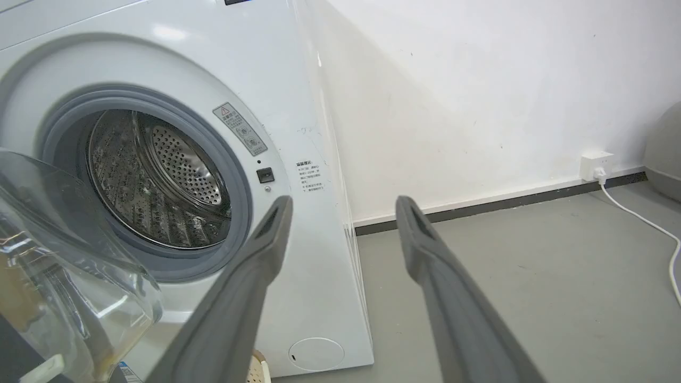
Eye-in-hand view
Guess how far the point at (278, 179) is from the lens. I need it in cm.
39.5 centimeters
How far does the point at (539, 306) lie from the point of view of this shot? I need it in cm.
60.8 centimeters
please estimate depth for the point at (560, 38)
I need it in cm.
73.4 centimeters
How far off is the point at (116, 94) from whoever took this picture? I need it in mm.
342 millimeters
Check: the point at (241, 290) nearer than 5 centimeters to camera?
No
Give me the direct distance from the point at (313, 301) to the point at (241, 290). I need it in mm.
442 millimeters
